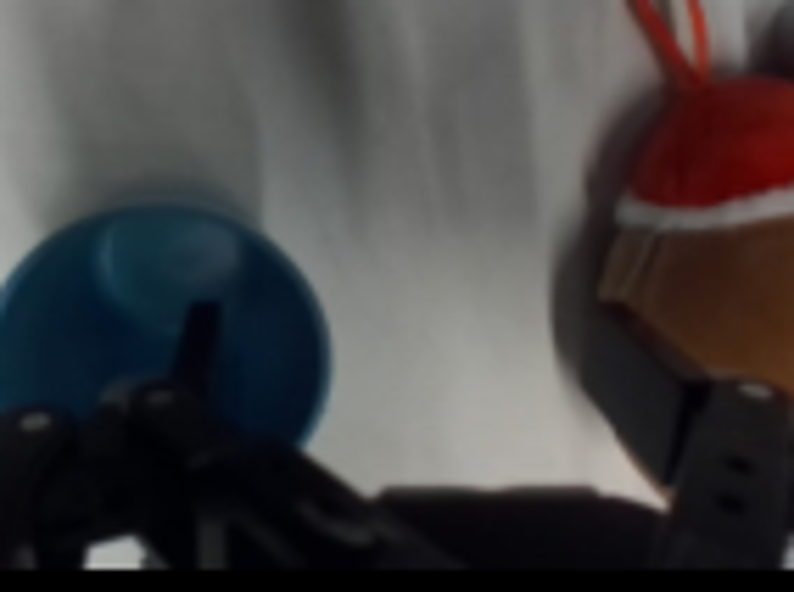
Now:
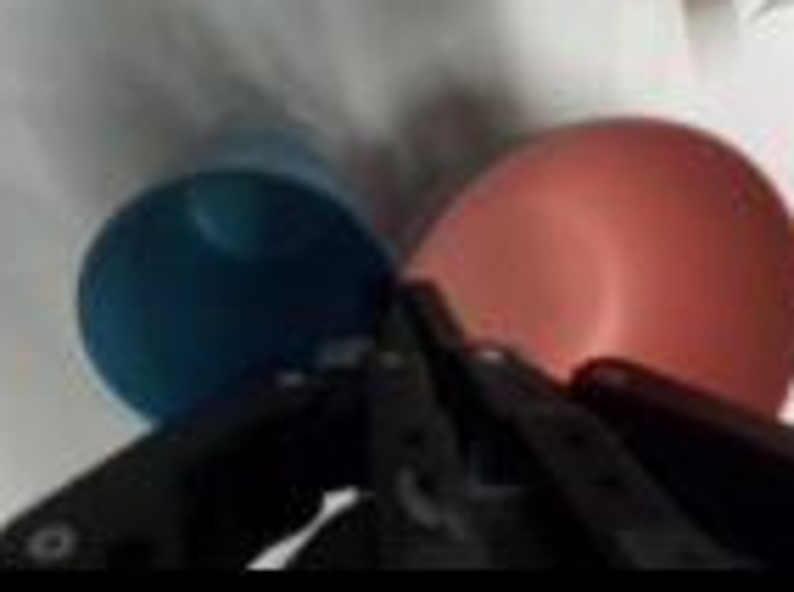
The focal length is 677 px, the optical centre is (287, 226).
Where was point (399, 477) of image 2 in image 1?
on the gripper
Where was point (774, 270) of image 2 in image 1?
out of view
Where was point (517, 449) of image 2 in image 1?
on the gripper
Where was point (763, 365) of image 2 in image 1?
out of view
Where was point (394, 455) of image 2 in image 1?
on the gripper
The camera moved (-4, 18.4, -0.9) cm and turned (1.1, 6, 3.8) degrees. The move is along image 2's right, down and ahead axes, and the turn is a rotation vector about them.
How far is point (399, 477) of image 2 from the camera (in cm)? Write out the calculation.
Same point in image 1: it moves with the camera, so can't triangulate
Depth ≈ 8.2 cm
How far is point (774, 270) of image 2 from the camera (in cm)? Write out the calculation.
Same point in image 1: out of view, so can't triangulate
Depth ≈ 26.1 cm
